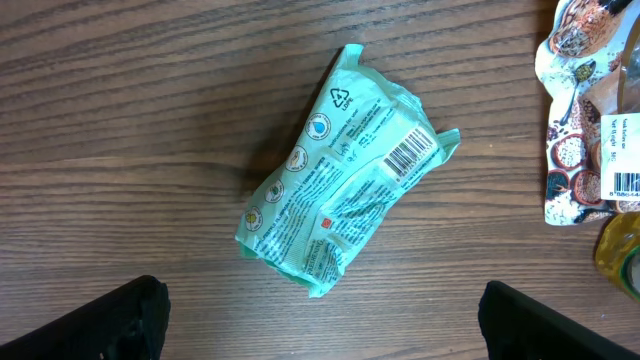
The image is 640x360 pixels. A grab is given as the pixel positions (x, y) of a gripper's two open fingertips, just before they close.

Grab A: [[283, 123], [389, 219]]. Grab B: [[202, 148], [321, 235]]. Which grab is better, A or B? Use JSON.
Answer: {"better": "A", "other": "finger_hits_object"}

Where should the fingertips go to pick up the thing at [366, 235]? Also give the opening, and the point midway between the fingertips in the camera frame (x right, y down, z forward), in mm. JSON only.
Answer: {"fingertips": [[272, 131], [394, 220]], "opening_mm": 89, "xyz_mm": [9, -1, 186]}

